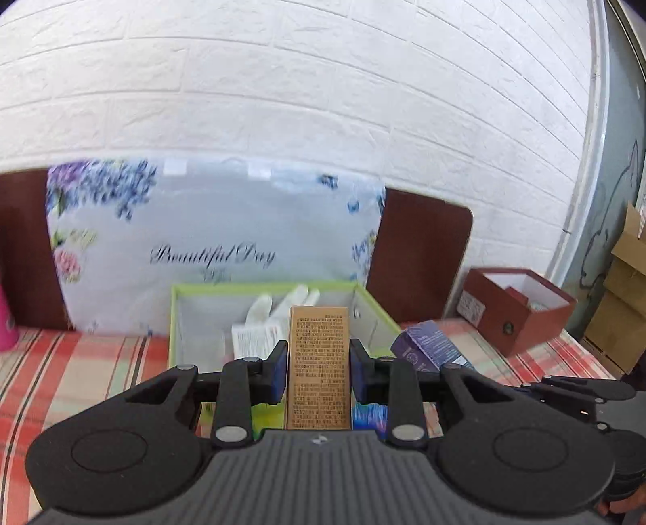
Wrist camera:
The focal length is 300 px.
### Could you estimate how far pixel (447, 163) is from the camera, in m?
around 0.463 metres

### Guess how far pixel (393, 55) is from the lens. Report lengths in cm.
around 34.9 centimetres

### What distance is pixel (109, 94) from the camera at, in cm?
around 25.9 centimetres

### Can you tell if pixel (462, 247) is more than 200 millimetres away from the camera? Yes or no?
yes

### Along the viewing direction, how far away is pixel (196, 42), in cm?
around 26.8 centimetres

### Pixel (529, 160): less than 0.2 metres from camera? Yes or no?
no

